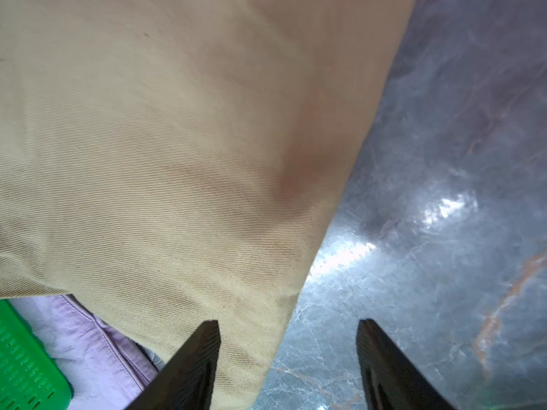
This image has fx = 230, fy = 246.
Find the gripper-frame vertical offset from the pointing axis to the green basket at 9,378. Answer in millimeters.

Down 151 mm

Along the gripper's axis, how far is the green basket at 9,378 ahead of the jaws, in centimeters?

6.5 cm

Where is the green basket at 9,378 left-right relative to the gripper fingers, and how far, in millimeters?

Left 266 mm

